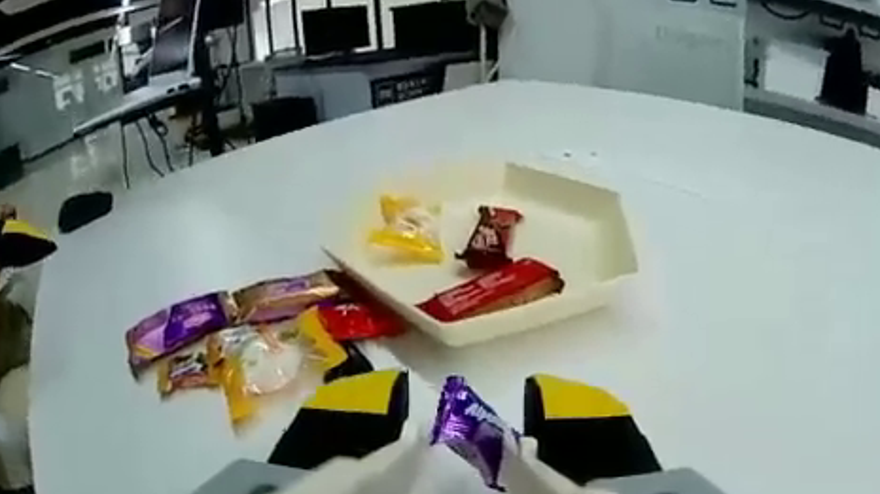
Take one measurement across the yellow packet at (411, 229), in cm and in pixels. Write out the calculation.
Actual size ≈ 4.2 cm
Endpoints: (379, 229), (438, 229)
Size in pixels = 438 - 379 = 59 px
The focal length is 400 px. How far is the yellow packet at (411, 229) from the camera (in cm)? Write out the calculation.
Depth = focal length · actual size / size in pixels = 400 · 4.2 / 59 = 28.5 cm
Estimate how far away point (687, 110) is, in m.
0.774
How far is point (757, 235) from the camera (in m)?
0.286
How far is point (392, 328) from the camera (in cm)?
21.1
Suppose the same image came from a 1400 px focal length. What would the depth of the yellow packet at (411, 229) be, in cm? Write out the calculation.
Depth = focal length · actual size / size in pixels = 1400 · 4.2 / 59 = 99.7 cm
